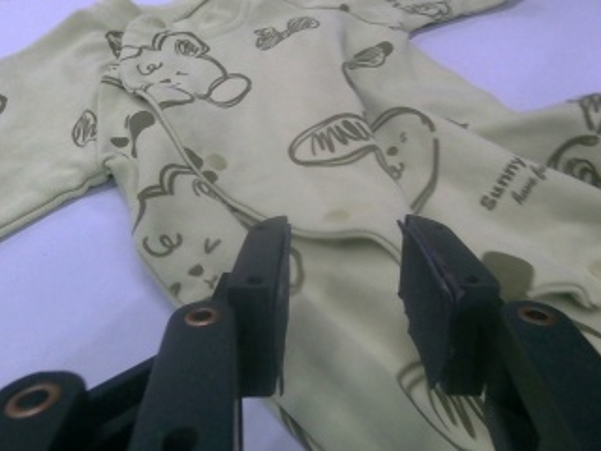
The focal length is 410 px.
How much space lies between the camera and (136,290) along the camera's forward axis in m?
0.144

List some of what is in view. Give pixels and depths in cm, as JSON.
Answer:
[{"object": "cloth", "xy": [312, 96], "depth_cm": 21.6}]

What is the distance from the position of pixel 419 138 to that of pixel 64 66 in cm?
19.0

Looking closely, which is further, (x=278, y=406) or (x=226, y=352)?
(x=278, y=406)

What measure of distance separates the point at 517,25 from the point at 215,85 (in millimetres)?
249

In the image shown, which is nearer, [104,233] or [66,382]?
[66,382]

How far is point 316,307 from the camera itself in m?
0.136

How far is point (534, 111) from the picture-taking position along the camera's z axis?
0.617ft

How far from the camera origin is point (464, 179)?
0.585 feet

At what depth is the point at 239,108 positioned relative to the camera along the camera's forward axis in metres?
0.208

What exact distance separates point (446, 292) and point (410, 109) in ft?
0.494

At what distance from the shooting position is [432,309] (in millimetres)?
82

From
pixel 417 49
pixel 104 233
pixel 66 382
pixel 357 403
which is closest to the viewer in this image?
pixel 66 382

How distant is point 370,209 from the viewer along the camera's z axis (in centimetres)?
16.2

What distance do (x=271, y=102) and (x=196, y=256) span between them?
10.4cm

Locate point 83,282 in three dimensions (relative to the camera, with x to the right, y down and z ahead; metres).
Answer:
(-0.076, 0.020, 0.144)

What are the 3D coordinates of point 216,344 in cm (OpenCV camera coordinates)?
(-1.3, 1.8, 6.3)

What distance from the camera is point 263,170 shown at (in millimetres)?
178
